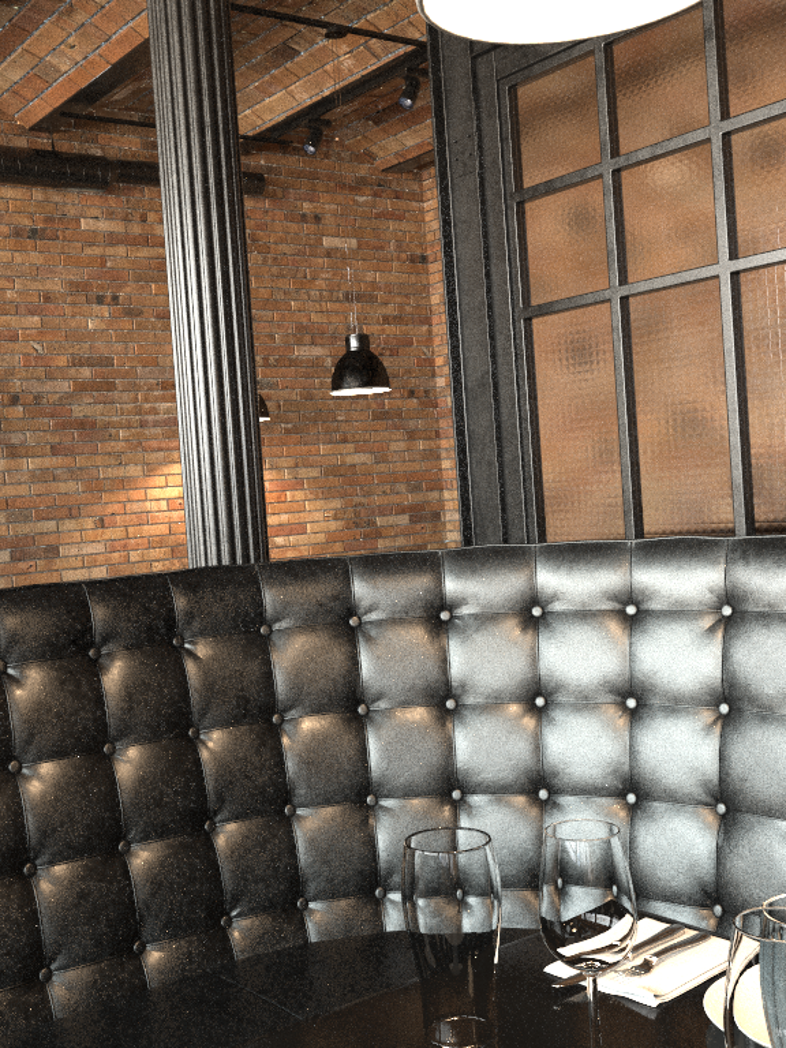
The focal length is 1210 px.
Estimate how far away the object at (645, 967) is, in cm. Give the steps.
Endpoints: (544, 972), (729, 941)
Real size ≈ 21.9 cm
Size in the image = √((729 − 544)² + (972 − 941)²) = 188 px
Distance from the camera = focal length × real size ÷ size in the image = 1210 × 21.9 ÷ 188 = 141.0 cm
